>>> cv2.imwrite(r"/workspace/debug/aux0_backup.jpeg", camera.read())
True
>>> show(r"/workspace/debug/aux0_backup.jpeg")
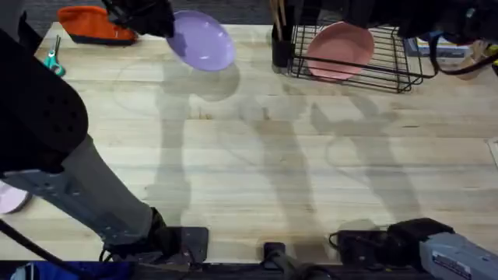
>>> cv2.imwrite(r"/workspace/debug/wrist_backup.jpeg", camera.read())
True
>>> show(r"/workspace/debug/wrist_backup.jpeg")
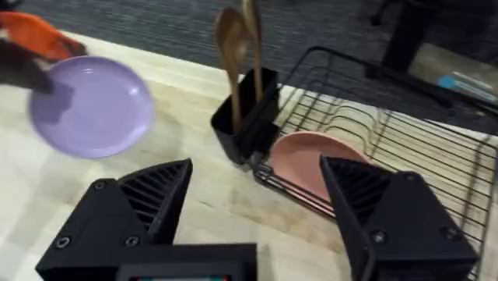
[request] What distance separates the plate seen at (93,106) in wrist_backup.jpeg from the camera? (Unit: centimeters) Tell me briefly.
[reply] The camera is 46.2 centimetres from the plate seen at (93,106) in wrist_backup.jpeg.
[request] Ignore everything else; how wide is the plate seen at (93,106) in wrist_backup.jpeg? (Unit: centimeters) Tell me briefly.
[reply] Something like 16.5 centimetres.
